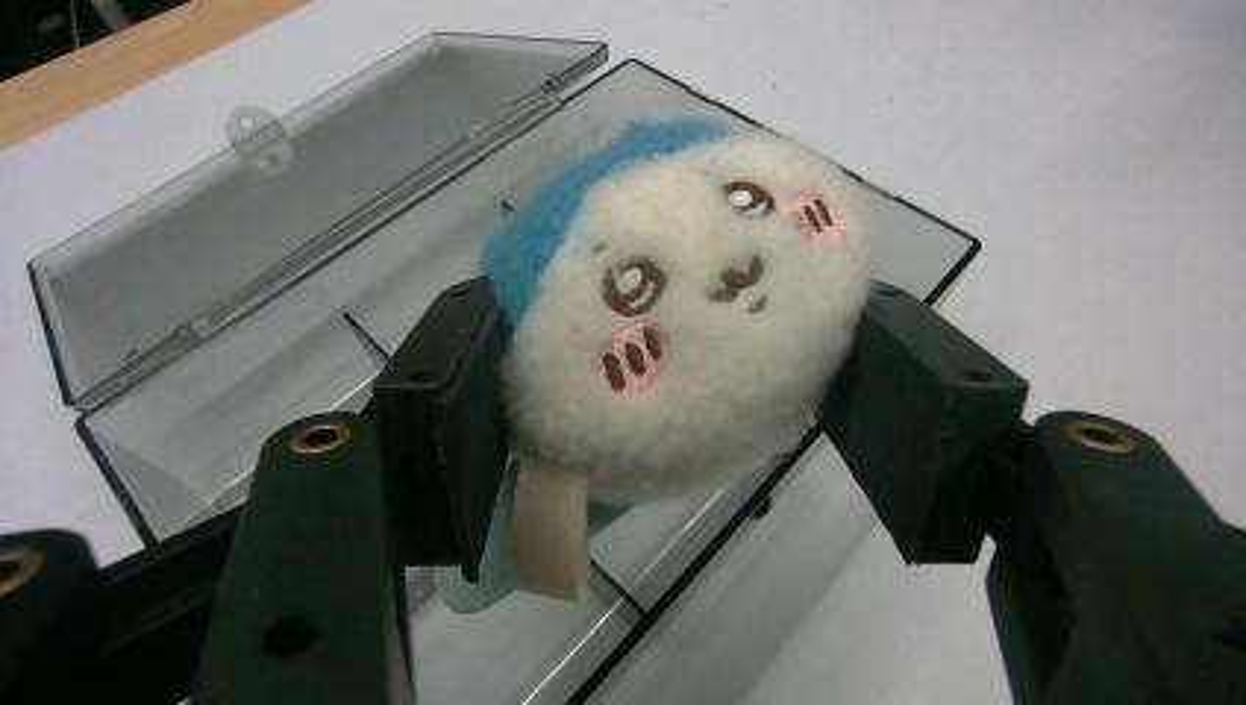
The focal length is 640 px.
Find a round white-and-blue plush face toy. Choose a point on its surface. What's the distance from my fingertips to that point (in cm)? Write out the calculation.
Where the fingertips would meet: pixel (681, 389), depth ≈ 11.2 cm
Round white-and-blue plush face toy: pixel (677, 265), depth ≈ 7.4 cm
Forward = object depth - fingertip depth = 7.4 - 11.2 = -3.8 cm
Right of the fingertips ≈ -0.4 cm
Down from the fingertips ≈ -1.7 cm
Total distance = sqrt(forward^2 + right^2 + down^2) = sqrt((-3.8)^2 + (-0.4)^2 + (-1.7)^2) = 4.2 cm
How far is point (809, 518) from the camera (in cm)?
16.7
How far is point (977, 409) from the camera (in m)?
0.070
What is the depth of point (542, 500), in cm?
8.4
